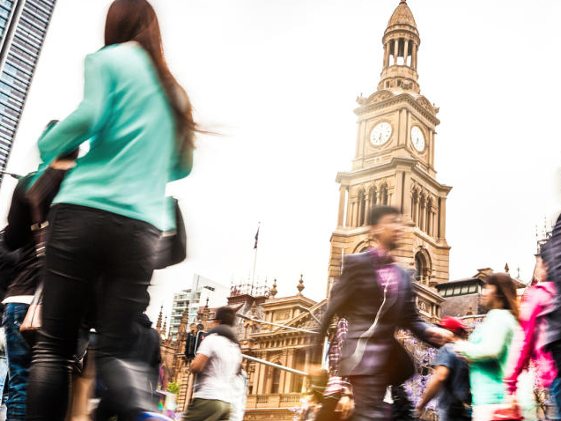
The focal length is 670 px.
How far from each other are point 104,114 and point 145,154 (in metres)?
0.22

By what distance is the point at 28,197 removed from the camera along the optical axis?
10.7 feet

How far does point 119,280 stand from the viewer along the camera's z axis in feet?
8.48

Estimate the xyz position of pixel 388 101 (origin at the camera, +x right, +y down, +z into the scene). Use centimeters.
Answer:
(935, -936, 5701)

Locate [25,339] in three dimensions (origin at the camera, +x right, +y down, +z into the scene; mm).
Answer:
(-1453, 736, 3960)

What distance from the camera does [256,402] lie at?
160 ft

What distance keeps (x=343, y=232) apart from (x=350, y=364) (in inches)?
1905

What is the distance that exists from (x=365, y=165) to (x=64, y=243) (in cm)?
5362

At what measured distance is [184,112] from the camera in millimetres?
2937

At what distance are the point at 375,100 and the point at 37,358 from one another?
56.6 meters

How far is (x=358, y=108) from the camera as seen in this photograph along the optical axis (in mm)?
58846

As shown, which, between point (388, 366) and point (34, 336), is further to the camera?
point (388, 366)

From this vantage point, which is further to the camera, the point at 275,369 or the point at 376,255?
the point at 275,369

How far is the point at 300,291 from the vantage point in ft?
171

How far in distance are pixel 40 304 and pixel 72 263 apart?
25cm

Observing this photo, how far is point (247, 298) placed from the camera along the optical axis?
58.4 metres

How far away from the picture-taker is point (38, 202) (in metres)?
3.34

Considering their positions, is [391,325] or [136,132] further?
[391,325]

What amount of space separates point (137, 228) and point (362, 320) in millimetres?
2162

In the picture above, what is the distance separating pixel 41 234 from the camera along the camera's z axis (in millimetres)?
4461

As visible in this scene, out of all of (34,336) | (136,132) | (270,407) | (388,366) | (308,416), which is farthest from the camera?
(270,407)

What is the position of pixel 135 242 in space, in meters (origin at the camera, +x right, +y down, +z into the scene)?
(-0.55, 0.12, 2.61)

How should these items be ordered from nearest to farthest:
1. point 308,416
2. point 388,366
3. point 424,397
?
point 388,366 → point 424,397 → point 308,416
